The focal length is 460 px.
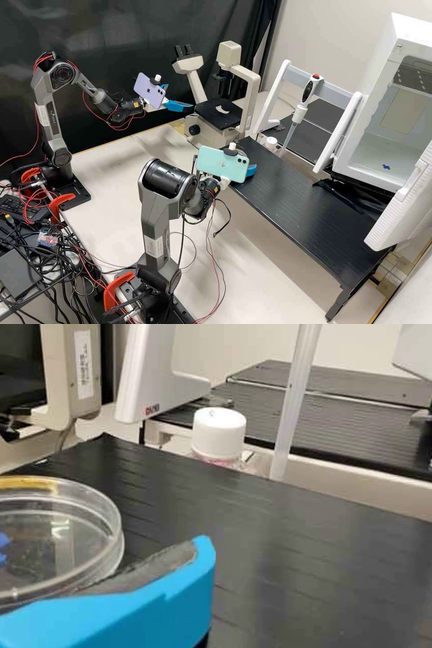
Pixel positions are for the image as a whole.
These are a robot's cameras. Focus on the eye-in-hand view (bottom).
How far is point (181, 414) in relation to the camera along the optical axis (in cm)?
44.3

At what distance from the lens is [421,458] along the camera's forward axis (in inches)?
15.69

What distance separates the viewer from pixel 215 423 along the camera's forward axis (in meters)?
0.342

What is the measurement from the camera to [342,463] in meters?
0.393

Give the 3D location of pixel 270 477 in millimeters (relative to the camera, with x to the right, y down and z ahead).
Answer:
(41, -7, 346)

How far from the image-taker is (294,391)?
0.330 m

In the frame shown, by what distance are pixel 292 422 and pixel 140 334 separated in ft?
0.470

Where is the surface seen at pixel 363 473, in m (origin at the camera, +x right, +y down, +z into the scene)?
(0.122, -0.010, 0.382)

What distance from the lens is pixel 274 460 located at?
13.57 inches

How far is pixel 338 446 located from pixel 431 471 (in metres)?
0.081

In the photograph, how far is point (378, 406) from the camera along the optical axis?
563 mm

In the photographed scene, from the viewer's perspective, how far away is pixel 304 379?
0.329 meters

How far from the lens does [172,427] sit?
0.418m

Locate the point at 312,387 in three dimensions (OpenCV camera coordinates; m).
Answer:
(0.130, -0.133, 0.628)
